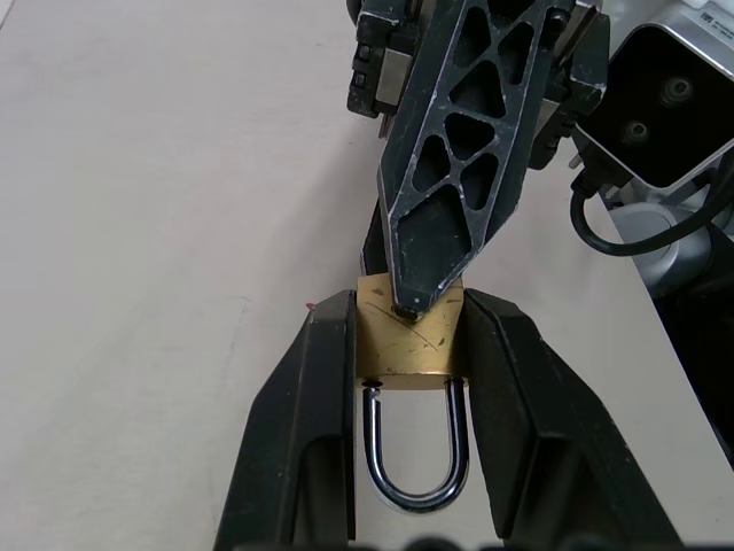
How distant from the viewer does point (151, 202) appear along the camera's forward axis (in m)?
0.243

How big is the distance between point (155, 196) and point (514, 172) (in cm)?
21.5

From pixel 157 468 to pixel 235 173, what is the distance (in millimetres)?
155

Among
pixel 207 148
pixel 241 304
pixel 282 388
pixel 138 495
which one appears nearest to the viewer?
pixel 282 388

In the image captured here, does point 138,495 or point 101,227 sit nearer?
point 138,495

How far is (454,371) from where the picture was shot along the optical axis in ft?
0.300

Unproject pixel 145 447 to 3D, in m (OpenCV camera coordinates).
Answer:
(-0.088, 0.068, 0.179)

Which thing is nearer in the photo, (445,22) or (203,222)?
(445,22)

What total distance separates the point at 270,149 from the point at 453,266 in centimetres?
20.8

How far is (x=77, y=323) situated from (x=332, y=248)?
12.3 centimetres

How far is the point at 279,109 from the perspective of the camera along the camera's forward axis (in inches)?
11.19

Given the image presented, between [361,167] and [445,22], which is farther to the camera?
[361,167]

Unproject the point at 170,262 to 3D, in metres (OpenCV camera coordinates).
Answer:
(-0.097, -0.007, 0.224)

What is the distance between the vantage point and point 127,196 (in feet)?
0.800

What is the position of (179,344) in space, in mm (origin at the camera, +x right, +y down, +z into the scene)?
(-84, 30, 203)

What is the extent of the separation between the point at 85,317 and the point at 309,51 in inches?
8.96

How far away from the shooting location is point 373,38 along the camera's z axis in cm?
10.7

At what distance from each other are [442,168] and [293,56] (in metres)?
0.270

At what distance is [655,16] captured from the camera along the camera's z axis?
4.60 inches

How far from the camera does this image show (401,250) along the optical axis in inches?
3.31

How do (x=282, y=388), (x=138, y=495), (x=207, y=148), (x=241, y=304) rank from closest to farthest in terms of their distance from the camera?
(x=282, y=388), (x=138, y=495), (x=241, y=304), (x=207, y=148)

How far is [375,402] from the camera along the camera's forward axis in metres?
0.089

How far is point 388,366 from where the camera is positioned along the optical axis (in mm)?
90
